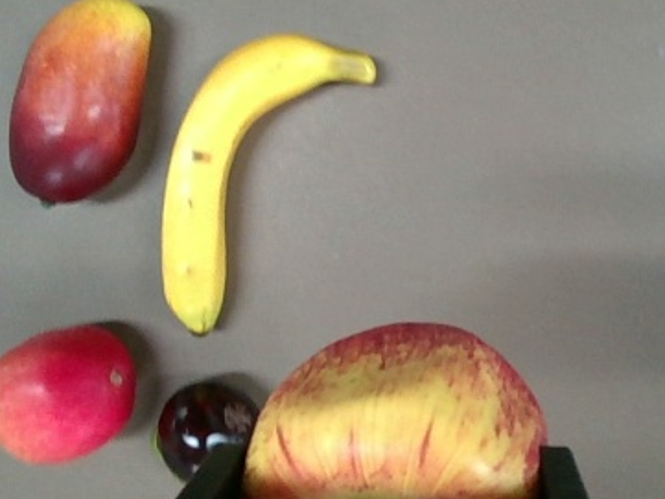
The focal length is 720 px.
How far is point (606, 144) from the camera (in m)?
0.433
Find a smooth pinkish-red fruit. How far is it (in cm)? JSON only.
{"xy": [56, 391], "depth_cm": 37.8}
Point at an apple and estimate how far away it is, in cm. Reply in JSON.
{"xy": [395, 492], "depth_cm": 13.1}
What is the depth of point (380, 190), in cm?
43.6
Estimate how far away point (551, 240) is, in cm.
43.8
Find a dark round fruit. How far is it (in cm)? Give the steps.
Position in the image: (203, 426)
Opposite edges: (159, 451), (243, 394)
Size in the image = sqrt((243 - 159)^2 + (451 - 394)^2) = 102 px
Physical size ≈ 5.4 cm
Distance from the camera = focal length * physical size / size in the image = 720 * 5.4 / 102 = 38.1 cm
